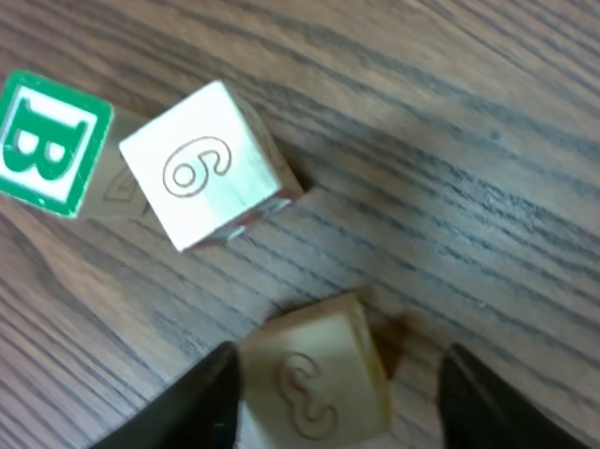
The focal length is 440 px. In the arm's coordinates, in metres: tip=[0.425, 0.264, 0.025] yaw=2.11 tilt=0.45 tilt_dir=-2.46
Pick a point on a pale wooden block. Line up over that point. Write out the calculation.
Pale wooden block: at (317, 388)
Where the gripper would land: (337, 364)
Offset right in the picture ≈ -0.004 m
Offset up in the picture ≈ -0.005 m
Picture right, in the arm's axes = (cos(yaw), sin(yaw)) = (cos(2.11), sin(2.11)) = (-0.513, 0.858)
Picture up, in the arm's axes = (-sin(yaw), cos(yaw)) = (-0.858, -0.513)
Move = offset right * picture right + offset up * picture up = -0.004 * (-0.513, 0.858) + (-0.005) * (-0.858, -0.513) = (0.006, -0.001) m
New position = tip + move = (0.425, 0.264) + (0.006, -0.001) = (0.431, 0.263) m
Distance to move = sqrt(0.006^2 + (-0.001)^2) = 0.006 m
Already lined up (within 0.02 m)? 0.006 < 0.02, so yes
